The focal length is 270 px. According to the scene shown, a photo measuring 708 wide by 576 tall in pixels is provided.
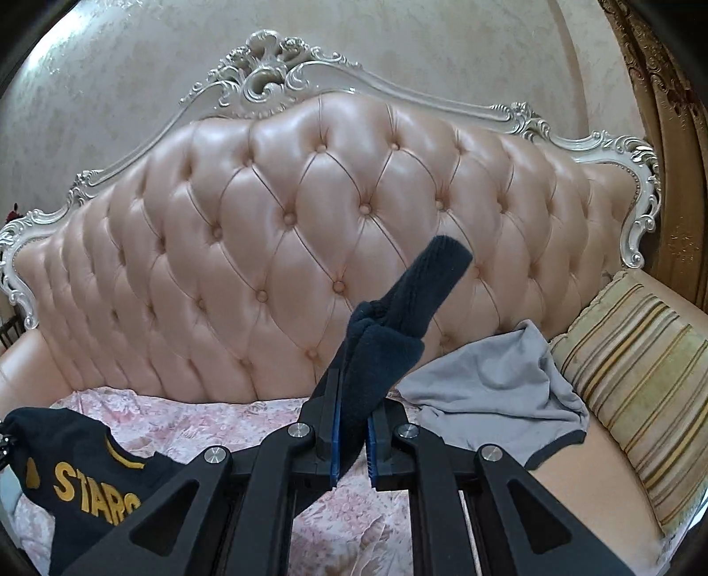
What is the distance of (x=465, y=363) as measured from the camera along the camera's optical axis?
47.1 cm

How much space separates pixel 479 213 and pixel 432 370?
11.91 inches

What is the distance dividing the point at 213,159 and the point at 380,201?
32.3 cm

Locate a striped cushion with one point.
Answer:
(637, 372)

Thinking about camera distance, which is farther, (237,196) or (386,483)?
(237,196)

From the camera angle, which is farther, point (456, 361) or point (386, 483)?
point (456, 361)

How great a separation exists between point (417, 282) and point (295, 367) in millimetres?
462

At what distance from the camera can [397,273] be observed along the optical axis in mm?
463

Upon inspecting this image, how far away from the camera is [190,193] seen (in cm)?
41.6

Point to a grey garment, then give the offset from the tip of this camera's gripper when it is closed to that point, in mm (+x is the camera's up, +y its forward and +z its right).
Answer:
(496, 395), offset (-126, 290, 261)

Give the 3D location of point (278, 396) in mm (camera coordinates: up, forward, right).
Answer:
(-194, 536, -150)

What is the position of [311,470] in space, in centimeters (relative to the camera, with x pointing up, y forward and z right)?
(-4.5, 6.4, -1.0)

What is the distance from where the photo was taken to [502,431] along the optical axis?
1.138ft

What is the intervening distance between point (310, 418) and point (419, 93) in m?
0.706

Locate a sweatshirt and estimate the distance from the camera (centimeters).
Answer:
(390, 337), 9.1 centimeters

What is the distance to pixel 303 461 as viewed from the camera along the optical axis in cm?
6.7

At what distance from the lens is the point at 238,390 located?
52.5cm

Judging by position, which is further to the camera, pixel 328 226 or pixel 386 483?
pixel 328 226

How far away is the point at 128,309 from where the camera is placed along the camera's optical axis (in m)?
0.455

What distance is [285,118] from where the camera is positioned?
1.430 ft
